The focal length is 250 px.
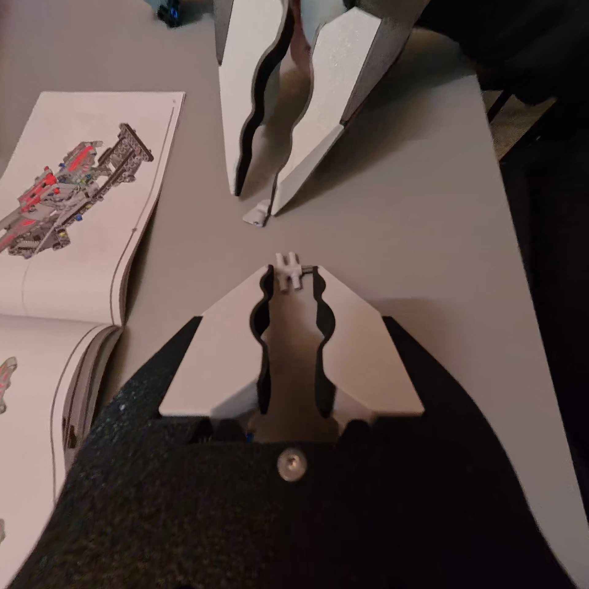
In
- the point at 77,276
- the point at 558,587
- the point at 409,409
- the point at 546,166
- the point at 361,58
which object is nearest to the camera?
the point at 558,587

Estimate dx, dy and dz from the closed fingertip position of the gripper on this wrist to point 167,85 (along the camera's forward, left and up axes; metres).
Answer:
(0.055, 0.106, 0.161)

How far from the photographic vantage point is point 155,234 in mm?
171

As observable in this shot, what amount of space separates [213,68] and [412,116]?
17.0cm

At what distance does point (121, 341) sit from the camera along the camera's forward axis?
0.152 metres

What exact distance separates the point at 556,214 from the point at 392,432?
21.4 cm

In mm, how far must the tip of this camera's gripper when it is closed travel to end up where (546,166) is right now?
215

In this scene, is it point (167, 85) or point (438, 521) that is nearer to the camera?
point (438, 521)

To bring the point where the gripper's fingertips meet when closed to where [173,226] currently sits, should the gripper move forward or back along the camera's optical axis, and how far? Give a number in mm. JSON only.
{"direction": "forward", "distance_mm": 19}

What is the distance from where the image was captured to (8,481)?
0.422ft

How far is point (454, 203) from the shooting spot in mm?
166

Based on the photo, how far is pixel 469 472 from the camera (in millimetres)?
52

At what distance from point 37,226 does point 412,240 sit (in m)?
0.251

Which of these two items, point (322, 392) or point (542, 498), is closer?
point (322, 392)

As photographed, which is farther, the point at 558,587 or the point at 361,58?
the point at 361,58

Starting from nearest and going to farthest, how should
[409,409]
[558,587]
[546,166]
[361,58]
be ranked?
1. [558,587]
2. [409,409]
3. [361,58]
4. [546,166]

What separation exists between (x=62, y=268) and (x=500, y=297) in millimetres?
268

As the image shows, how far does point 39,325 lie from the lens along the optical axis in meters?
0.144

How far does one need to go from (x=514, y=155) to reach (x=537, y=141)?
0.033 meters

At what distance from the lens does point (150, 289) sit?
0.160 metres

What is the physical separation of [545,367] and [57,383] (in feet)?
0.836

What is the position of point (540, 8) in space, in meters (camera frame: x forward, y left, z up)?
(0.153, -0.153, 0.178)

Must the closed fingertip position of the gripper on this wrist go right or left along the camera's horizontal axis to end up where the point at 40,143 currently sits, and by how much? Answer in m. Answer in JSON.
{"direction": "left", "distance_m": 0.202}

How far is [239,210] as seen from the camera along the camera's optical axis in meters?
0.173

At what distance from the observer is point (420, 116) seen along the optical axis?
7.34 inches

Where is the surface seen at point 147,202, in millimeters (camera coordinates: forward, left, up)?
(175, 104, 65)

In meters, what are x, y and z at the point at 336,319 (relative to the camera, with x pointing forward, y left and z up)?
(0.094, -0.016, -0.010)
